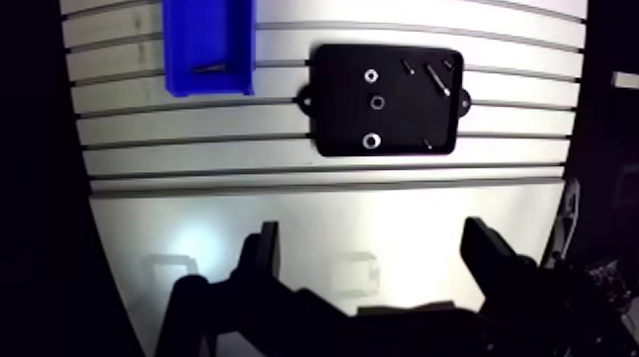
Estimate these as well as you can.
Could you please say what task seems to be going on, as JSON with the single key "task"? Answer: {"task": "sorting small hardware parts between containers"}
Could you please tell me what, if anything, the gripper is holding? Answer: Nothing
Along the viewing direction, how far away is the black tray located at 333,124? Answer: 503 mm
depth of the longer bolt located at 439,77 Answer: 488 mm
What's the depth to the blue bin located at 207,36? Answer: 447 mm
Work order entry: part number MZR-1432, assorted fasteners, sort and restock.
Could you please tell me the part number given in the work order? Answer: MZR-1432
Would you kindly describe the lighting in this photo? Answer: Uneven, with bright glare and dark edges
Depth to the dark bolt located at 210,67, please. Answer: 461 mm
